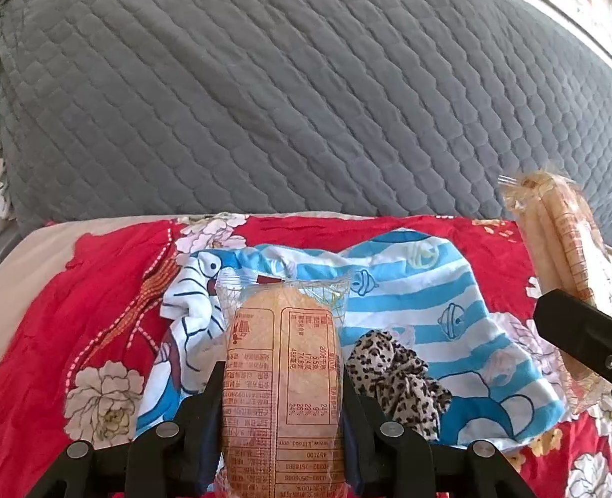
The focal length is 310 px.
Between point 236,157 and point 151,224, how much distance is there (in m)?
0.179

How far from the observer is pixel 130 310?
0.970ft

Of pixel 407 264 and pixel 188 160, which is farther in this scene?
pixel 188 160

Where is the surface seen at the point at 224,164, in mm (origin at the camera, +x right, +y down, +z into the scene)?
(-136, -147, 503)

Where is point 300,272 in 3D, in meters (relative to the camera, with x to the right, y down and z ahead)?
(-0.006, 0.025, 0.329)

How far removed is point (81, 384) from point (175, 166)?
1.280ft

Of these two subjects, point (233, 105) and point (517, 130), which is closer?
point (233, 105)

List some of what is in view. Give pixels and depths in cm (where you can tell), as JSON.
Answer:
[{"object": "red floral bedspread", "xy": [17, 398]}, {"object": "leopard-print scrunchie", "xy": [398, 382], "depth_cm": 20.8}, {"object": "blue striped cartoon cloth", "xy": [412, 307], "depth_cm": 32.0}, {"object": "grey quilted headboard", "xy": [312, 87], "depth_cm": 46.6}, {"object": "wrapped pastry", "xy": [285, 398], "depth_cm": 8.3}]

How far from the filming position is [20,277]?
339mm

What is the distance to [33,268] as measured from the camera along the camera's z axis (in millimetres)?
357

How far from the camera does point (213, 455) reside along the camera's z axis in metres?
0.070

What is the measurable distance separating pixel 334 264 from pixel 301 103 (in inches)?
11.70

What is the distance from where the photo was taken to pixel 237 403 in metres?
0.082

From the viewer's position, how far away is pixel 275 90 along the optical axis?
18.10 inches

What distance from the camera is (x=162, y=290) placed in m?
0.319

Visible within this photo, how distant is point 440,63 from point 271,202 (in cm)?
41.2

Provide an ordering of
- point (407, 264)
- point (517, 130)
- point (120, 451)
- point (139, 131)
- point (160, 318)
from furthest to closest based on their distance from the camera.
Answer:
1. point (517, 130)
2. point (139, 131)
3. point (407, 264)
4. point (160, 318)
5. point (120, 451)

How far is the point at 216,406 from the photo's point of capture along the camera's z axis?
8.1 centimetres
